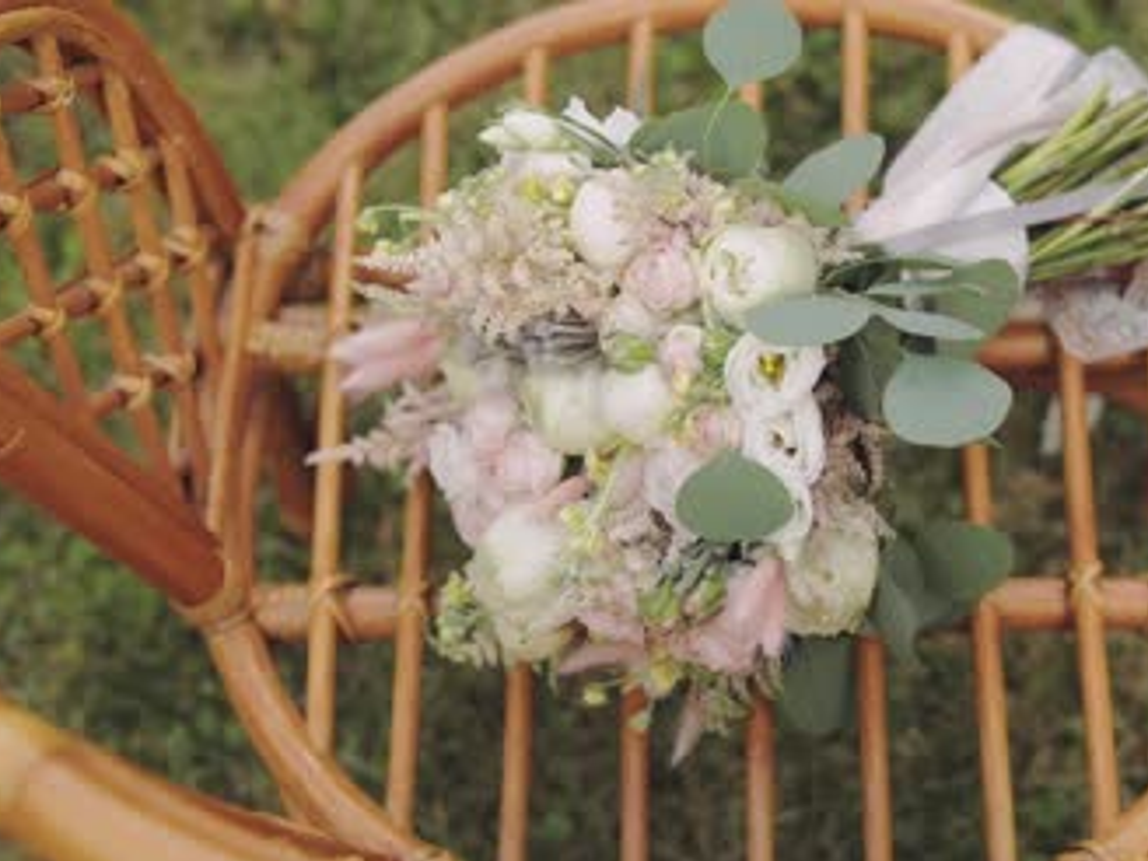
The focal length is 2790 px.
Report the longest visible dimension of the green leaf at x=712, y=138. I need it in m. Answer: 0.049 m.
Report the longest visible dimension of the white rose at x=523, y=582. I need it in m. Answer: 0.056 m.
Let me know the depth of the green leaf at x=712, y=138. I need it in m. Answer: Estimated at 1.056 m.
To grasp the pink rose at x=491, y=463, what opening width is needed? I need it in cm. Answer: About 5.9 cm.
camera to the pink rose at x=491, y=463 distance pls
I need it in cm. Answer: 106.3 cm.
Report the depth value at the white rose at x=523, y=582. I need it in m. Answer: Looks like 1.036 m.
